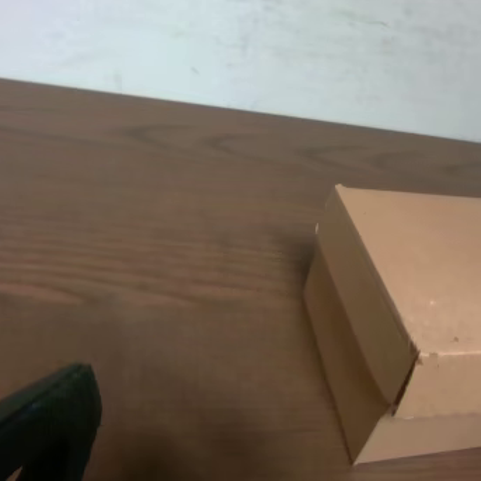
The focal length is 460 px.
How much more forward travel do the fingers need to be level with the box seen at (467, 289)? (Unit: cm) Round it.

12 cm.

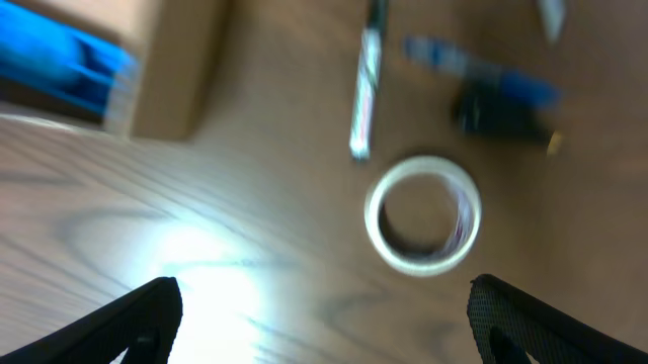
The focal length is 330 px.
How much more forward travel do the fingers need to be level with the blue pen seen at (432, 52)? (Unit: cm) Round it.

23 cm.

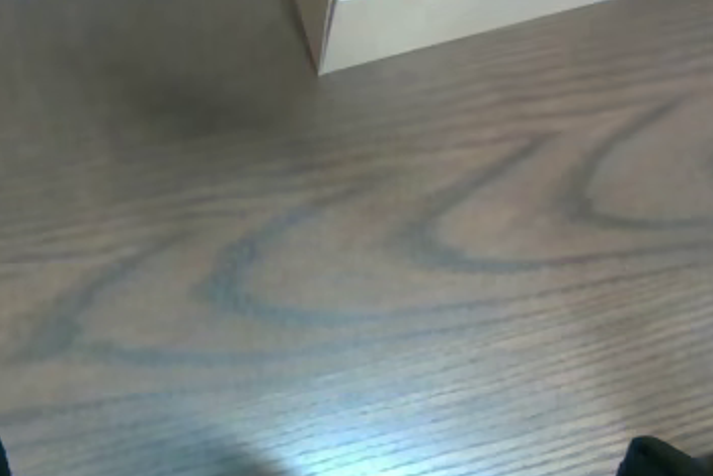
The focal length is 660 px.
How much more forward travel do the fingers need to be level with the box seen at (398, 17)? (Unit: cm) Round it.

26 cm.

